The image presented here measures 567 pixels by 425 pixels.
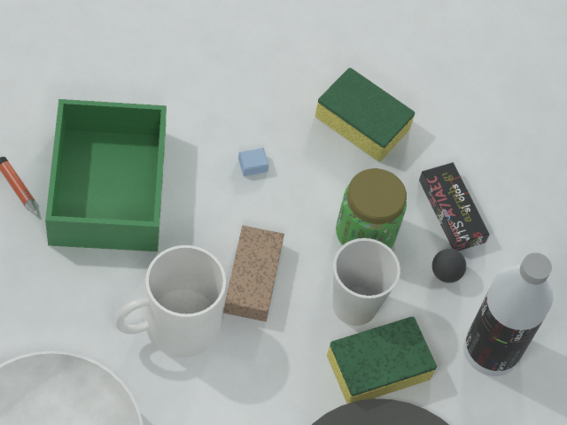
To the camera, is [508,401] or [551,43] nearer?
[508,401]

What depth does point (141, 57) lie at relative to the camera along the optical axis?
1760 mm

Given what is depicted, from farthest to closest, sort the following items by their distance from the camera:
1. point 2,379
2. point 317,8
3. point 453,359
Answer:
1. point 317,8
2. point 453,359
3. point 2,379

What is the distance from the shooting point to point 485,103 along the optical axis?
1774 mm

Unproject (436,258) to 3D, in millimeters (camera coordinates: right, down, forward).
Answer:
(176, 53, 1623)

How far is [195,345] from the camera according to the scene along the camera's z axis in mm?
1544

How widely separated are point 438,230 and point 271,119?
0.25m

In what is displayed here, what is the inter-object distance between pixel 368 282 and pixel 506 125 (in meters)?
0.30

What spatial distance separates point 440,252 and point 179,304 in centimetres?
30.6

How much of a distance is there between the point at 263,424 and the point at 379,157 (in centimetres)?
37.0

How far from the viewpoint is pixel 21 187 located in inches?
64.43

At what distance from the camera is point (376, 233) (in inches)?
62.64

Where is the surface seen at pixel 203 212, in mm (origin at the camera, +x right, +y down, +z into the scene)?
(-94, 1, 1658)

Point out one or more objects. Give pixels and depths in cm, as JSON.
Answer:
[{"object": "block", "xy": [253, 161], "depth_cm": 167.9}, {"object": "ball", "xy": [449, 266], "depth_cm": 161.1}]

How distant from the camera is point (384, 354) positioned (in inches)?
61.05

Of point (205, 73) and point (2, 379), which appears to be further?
point (205, 73)

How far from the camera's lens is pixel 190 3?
1.81 metres

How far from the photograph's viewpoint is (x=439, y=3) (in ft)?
6.06
